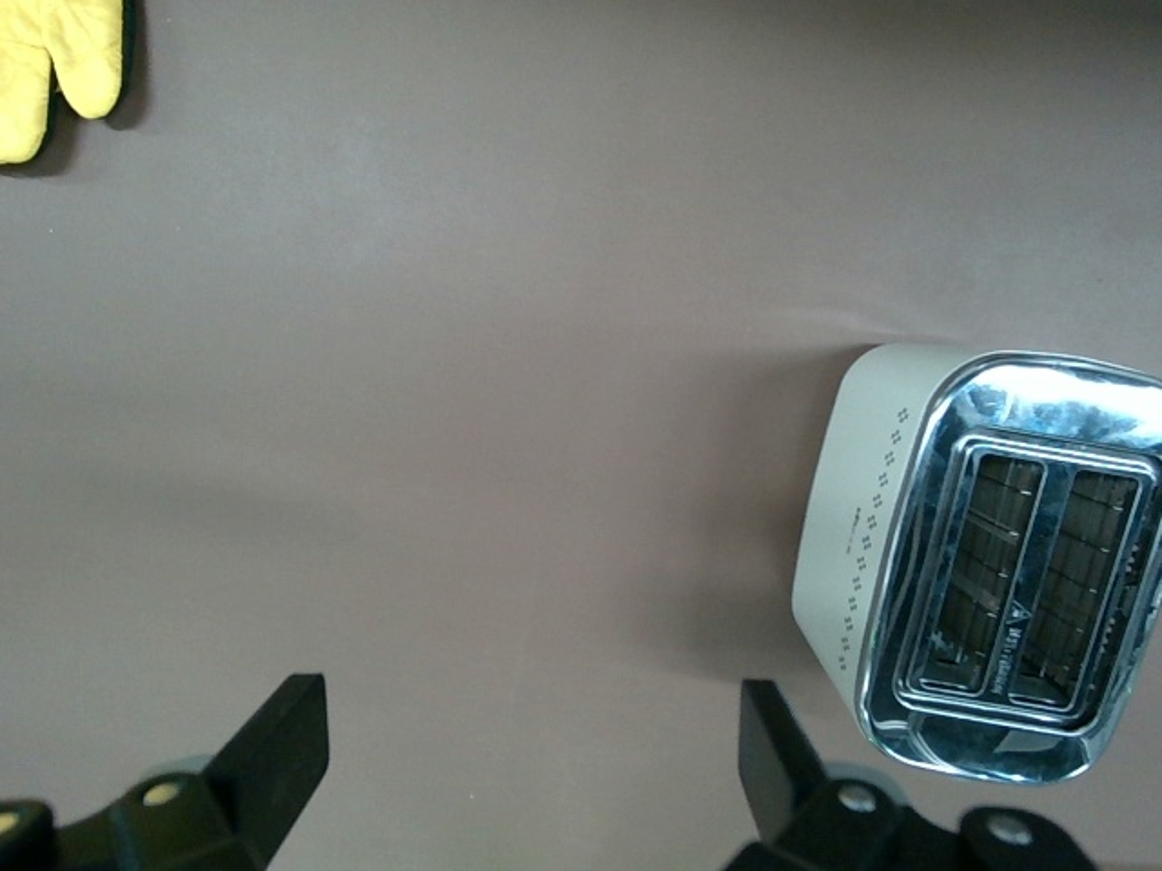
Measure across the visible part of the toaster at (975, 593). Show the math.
True size ≈ 25.2 cm
Edges: (943, 772), (1020, 353)
Size in pixels = √((1020 − 943)² + (772 − 353)²) = 426 px
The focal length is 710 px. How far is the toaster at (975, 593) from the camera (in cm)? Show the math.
Distance from the camera = focal length × true size ÷ size in pixels = 710 × 25.2 ÷ 426 = 42.0 cm
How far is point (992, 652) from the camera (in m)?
0.404
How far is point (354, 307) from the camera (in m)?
0.554
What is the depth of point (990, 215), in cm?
52.6
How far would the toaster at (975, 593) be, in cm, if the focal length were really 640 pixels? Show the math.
Distance from the camera = focal length × true size ÷ size in pixels = 640 × 25.2 ÷ 426 = 37.9 cm
